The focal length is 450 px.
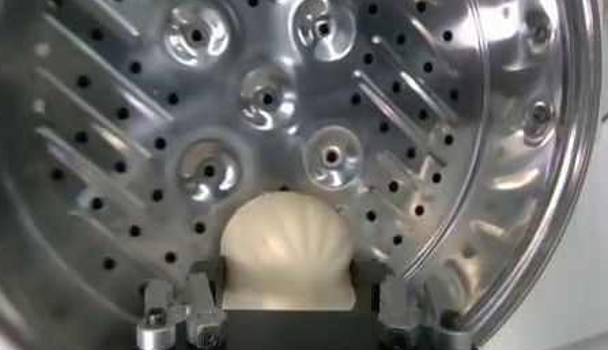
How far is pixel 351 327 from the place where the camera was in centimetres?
15.9

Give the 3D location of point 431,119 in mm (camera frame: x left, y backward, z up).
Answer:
(-76, -274, 34)

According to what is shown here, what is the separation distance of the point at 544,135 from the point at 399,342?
14.9 centimetres

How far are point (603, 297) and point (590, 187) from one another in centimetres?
13.4

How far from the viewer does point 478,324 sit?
0.22 meters

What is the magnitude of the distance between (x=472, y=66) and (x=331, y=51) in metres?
0.09

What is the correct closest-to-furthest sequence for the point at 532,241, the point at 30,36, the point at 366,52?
1. the point at 30,36
2. the point at 532,241
3. the point at 366,52

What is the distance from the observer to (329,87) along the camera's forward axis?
0.25m

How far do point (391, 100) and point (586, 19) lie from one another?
0.10 meters

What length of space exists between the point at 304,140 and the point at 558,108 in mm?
131

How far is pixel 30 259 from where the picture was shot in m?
0.19

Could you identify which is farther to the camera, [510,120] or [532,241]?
[510,120]

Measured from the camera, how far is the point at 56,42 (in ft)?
0.68

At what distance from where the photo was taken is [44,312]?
6.77 inches

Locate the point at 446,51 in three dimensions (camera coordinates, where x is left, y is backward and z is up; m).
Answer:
(-0.084, -0.270, 0.074)

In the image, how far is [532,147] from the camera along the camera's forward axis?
24.5 centimetres

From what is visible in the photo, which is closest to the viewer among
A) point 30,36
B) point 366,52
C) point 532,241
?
point 30,36

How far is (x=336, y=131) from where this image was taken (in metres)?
0.26

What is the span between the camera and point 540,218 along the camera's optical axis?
0.23 m

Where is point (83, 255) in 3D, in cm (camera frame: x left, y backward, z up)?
(11.1, -21.6, -4.0)

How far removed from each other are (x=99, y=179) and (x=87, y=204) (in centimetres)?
1.5

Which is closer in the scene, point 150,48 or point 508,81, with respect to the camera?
point 150,48
